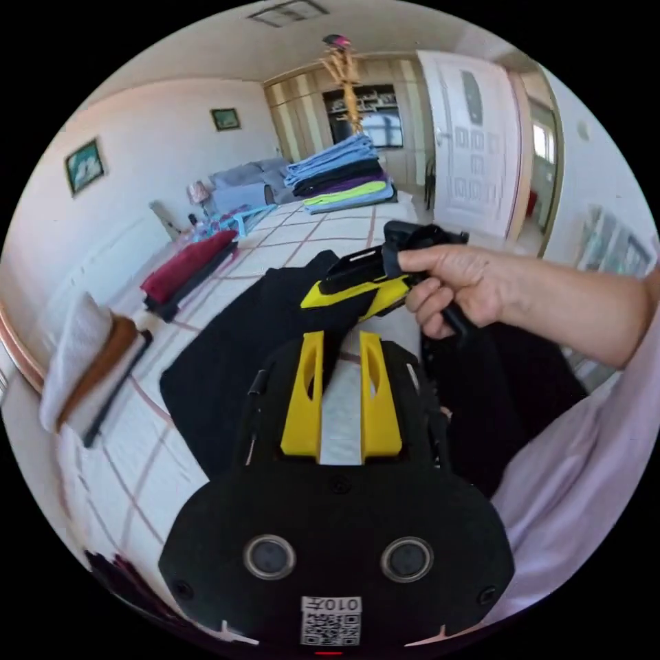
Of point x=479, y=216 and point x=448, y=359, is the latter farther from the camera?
No
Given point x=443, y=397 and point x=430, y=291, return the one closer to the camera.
point x=430, y=291
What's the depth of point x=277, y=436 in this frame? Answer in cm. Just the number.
6.5
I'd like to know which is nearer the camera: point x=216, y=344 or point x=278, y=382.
point x=278, y=382
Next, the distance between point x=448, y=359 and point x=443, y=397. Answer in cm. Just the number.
7.5
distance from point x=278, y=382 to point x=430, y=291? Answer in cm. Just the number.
15.2
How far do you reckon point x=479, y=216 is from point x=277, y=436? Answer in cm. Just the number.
302.0
